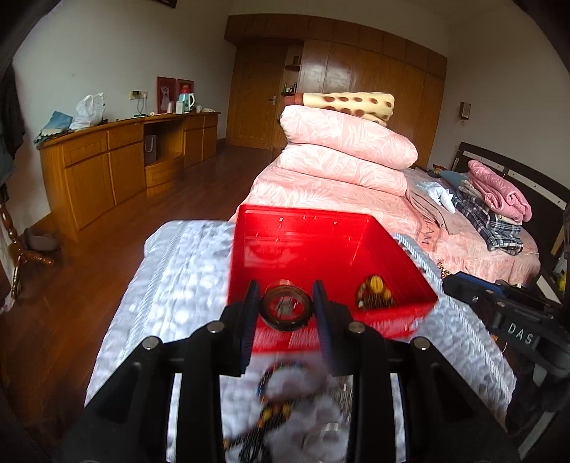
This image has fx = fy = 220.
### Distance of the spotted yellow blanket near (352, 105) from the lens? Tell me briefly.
Looks like 85.4 cm.

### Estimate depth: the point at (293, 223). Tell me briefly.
39.4 cm.

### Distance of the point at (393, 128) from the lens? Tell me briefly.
Looks like 289.5 cm.

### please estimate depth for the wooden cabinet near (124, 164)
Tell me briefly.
123.7 cm.

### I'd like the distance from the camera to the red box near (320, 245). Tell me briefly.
41.5 cm or so.

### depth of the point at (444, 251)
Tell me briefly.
About 80.3 cm.

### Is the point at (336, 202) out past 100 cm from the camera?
No.

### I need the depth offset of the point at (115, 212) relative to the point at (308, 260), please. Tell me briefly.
By about 85.6 cm.

